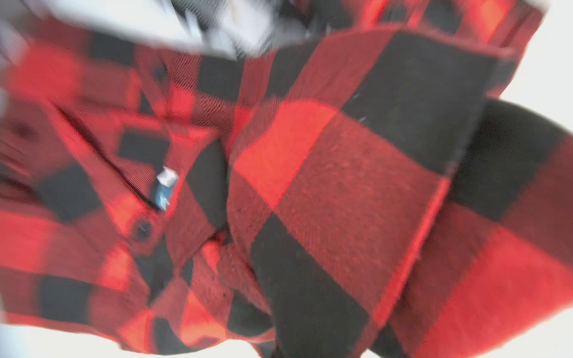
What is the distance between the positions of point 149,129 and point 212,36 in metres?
0.095

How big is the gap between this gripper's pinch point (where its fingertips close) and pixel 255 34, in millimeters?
197

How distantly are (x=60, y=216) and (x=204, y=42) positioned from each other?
0.181 meters

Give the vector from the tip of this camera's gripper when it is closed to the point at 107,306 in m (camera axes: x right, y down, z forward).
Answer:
(-0.149, 0.042, 0.065)

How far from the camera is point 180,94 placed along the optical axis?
180mm

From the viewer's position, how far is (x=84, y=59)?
0.537 ft

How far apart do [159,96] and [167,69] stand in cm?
2.3

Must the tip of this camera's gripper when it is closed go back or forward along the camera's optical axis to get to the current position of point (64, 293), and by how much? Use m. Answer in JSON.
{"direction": "forward", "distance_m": 0.062}

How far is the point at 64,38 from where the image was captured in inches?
6.26

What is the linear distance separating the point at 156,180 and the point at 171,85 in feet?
0.263

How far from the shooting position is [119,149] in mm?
169

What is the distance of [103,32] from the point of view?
0.165 m

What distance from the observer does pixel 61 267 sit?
15.9 cm

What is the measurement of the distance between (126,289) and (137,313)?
20 millimetres

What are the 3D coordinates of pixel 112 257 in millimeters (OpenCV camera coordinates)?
(-150, 58, 166)

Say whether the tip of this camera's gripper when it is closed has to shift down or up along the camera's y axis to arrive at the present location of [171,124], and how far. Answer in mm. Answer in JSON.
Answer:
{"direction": "up", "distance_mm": 98}

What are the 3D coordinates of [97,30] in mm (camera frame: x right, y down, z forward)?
(-160, -116, 163)

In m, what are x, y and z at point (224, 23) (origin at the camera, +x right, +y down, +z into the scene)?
(-0.060, -0.130, 0.174)

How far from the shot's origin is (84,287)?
16.0 cm

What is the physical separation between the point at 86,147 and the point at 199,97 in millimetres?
97

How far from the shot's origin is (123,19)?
6.52 inches

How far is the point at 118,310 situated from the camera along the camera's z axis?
6.29 inches
